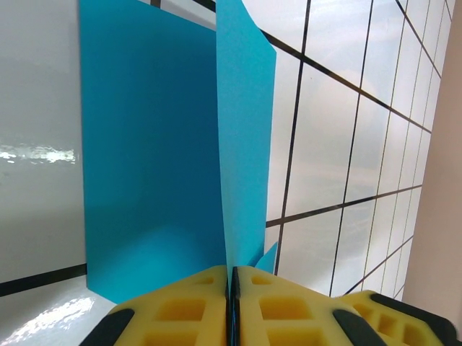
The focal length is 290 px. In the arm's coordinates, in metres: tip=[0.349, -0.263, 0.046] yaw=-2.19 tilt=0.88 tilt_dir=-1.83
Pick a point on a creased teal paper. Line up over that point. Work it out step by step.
Creased teal paper: at (154, 219)
Where the gripper would land: (169, 247)
Offset right in the picture ≈ -0.006 m
Offset up in the picture ≈ 0.014 m
Picture right, in the arm's axes = (cos(yaw), sin(yaw)) = (cos(-2.19), sin(-2.19)) = (-0.580, -0.814)
Picture up, in the arm's axes = (-sin(yaw), cos(yaw)) = (0.814, -0.580)
Move = offset right * picture right + offset up * picture up = -0.006 * (-0.580, -0.814) + 0.014 * (0.814, -0.580) = (0.015, -0.003) m
New position = tip + move = (0.349, -0.263) + (0.015, -0.003) = (0.364, -0.266) m
Length of the move = sqrt(0.015^2 + (-0.003)^2) = 0.015 m
Lined up before the move (within 0.02 m)? 0.015 < 0.02, so yes
